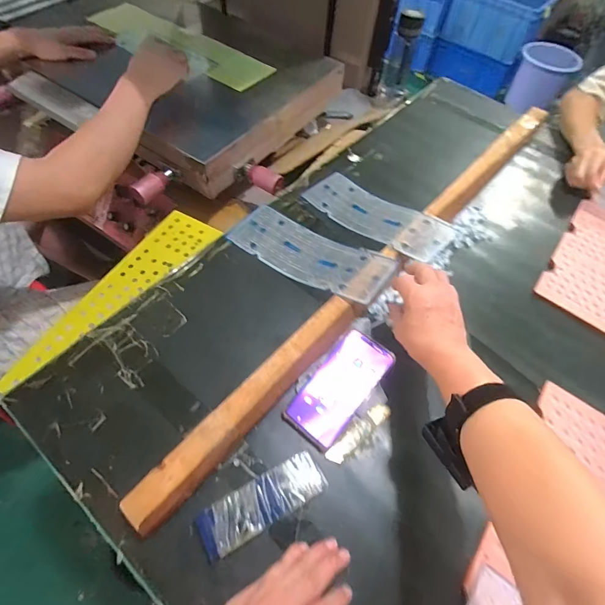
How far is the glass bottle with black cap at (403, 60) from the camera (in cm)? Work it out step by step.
Edges: (409, 9), (386, 101)
Real size ≈ 27.7 cm
Size in the image = sqrt((409 - 386)^2 + (101 - 9)^2) = 95 px
Focal length ≈ 360 px
Distance from the camera = focal length * real size / size in the image = 360 * 27.7 / 95 = 105.0 cm
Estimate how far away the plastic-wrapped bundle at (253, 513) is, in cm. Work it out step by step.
Edges: (201, 541), (318, 467)
Real size ≈ 15.8 cm
Size in the image = sqrt((318 - 201)^2 + (541 - 467)^2) = 138 px
Distance from the camera = focal length * real size / size in the image = 360 * 15.8 / 138 = 41.2 cm
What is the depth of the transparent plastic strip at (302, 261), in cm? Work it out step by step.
Edges: (236, 225), (385, 288)
Real size ≈ 26.8 cm
Size in the image = sqrt((385 - 236)^2 + (288 - 225)^2) = 162 px
Distance from the camera = focal length * real size / size in the image = 360 * 26.8 / 162 = 59.6 cm
